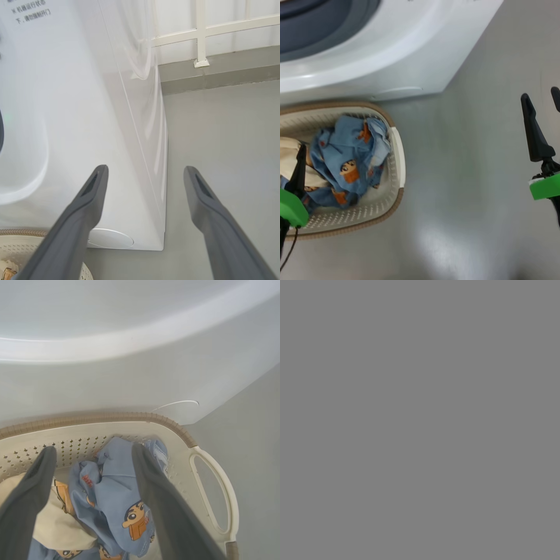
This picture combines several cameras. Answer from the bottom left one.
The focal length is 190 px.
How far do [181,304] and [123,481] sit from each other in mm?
185

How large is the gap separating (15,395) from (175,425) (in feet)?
0.65

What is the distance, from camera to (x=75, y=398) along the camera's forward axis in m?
0.20

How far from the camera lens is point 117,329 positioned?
0.16m

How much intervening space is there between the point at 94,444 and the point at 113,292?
0.19 meters

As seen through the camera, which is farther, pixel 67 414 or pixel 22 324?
pixel 67 414

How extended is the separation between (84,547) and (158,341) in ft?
0.76

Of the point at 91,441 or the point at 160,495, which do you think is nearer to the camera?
the point at 160,495

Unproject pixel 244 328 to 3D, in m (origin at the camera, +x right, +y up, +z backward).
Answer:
(0.094, 0.084, -0.193)

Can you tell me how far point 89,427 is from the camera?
24.3 cm

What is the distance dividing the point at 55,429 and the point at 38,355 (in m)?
0.10

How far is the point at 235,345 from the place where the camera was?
21.5cm

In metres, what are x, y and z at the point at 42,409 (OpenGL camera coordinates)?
(-0.109, 0.012, -0.200)

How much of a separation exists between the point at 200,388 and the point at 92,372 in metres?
0.17

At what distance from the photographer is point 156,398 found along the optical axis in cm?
27.1

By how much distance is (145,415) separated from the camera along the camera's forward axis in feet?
0.89

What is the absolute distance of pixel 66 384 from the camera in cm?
17.9

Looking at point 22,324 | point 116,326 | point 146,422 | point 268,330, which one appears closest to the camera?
point 22,324

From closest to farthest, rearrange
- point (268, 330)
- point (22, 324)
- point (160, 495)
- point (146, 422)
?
point (160, 495) < point (22, 324) < point (268, 330) < point (146, 422)

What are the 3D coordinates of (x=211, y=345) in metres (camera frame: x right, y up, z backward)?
(0.069, 0.072, -0.203)

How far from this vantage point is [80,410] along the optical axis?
0.23 metres

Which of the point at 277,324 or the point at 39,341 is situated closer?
the point at 39,341

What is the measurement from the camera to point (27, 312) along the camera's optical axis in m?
0.12
